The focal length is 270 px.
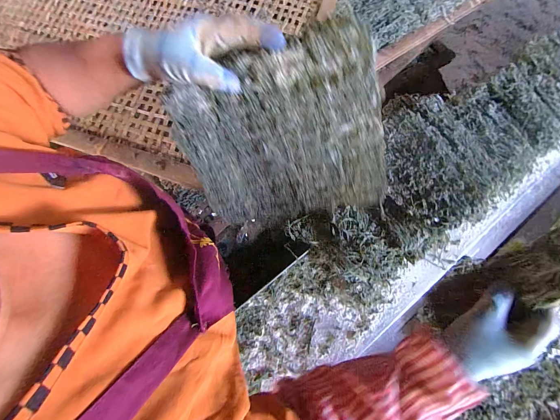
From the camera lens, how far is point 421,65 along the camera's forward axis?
81.3 cm

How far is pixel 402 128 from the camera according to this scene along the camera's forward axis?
44.4 centimetres

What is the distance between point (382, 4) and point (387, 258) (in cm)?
64.4

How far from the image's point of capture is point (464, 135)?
485 mm

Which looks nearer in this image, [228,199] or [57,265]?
[57,265]

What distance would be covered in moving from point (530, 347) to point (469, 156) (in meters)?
0.318

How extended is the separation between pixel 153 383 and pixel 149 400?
12 millimetres

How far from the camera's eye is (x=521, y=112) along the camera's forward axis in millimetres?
628

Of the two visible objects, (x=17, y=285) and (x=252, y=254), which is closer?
(x=17, y=285)

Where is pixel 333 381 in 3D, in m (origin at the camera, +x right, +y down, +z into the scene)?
(0.066, 0.211, 0.332)

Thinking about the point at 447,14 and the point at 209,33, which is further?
the point at 447,14

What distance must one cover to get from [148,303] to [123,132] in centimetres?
46.2

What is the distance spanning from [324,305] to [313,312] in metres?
0.026

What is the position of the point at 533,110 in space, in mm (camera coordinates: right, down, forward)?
(592, -234, 622)

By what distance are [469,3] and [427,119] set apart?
1.790 ft

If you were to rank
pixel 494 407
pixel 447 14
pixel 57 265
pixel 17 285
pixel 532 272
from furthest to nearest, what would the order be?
1. pixel 447 14
2. pixel 494 407
3. pixel 532 272
4. pixel 57 265
5. pixel 17 285

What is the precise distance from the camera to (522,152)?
1.906 feet

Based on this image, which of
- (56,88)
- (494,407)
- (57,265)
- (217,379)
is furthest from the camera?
(494,407)

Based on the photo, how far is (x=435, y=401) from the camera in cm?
27.9

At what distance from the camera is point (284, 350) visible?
52.0cm

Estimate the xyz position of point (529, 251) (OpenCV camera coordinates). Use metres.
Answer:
(0.278, 0.046, 0.298)

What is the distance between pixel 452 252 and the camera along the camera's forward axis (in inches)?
22.86

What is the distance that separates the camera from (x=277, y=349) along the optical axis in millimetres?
520
